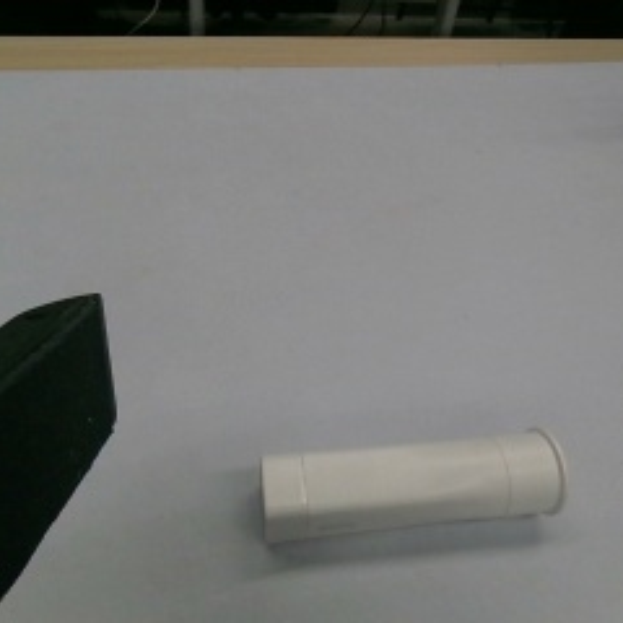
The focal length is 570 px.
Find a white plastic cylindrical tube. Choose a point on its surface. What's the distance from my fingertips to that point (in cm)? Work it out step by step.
Where the fingertips would meet: pixel (390, 321), depth ≈ 11.2 cm
White plastic cylindrical tube: pixel (346, 491), depth ≈ 15.7 cm
Ahead = object depth - fingertip depth = 15.7 - 11.2 = 4.5 cm
Right of the fingertips ≈ -0.8 cm
Down from the fingertips ≈ 4.8 cm
Straight-line distance = √(ahead² + right² + down²) = √(4.5² + (-0.8)² + 4.8²) = 6.6 cm
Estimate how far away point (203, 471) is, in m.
0.18
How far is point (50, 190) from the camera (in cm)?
25.5
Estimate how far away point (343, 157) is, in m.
0.31
